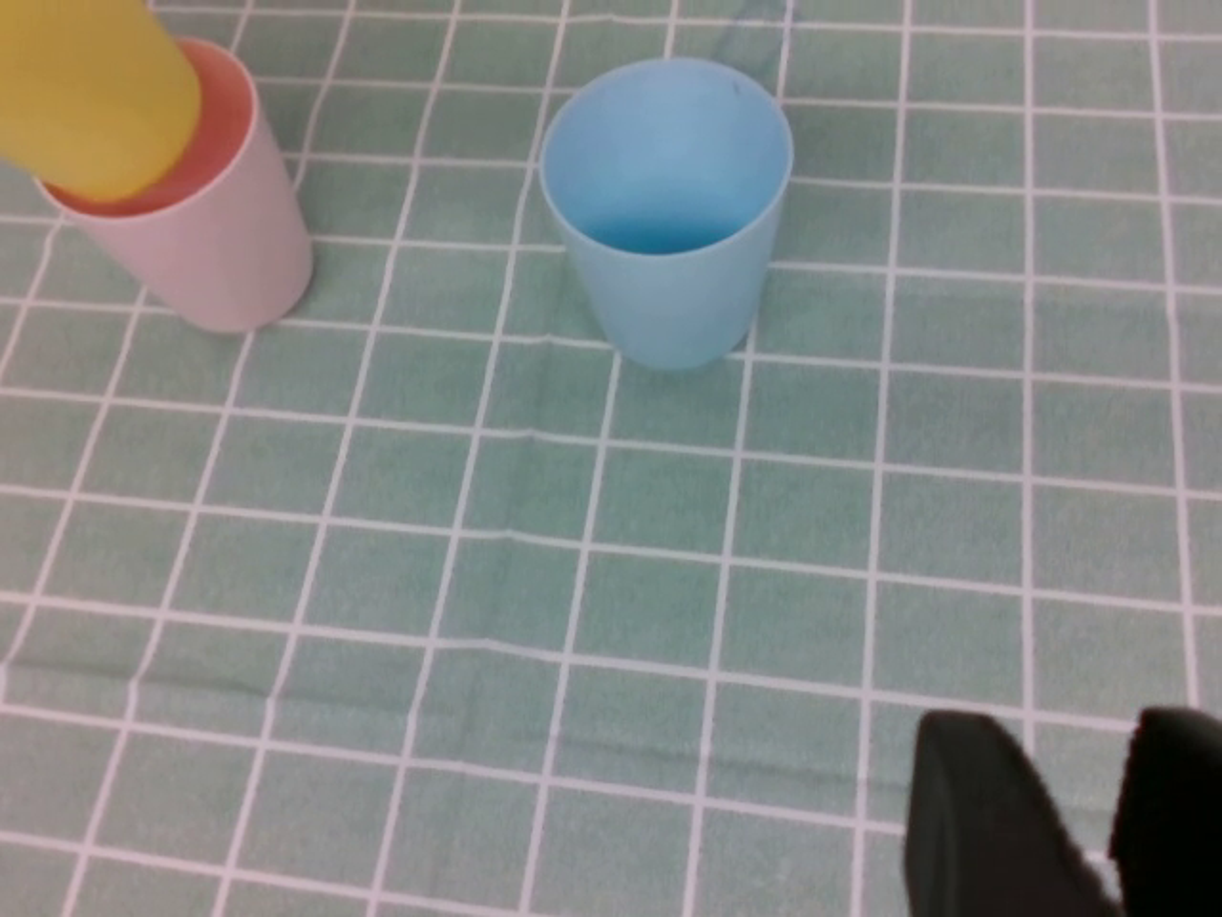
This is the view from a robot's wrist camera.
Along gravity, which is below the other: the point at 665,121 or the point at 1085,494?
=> The point at 1085,494
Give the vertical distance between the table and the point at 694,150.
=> 56 mm
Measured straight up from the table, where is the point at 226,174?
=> 87 mm
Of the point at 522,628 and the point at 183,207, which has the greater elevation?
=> The point at 183,207
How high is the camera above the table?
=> 374 mm
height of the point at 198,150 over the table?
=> 87 mm
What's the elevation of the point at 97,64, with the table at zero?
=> 141 mm
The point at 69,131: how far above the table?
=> 127 mm
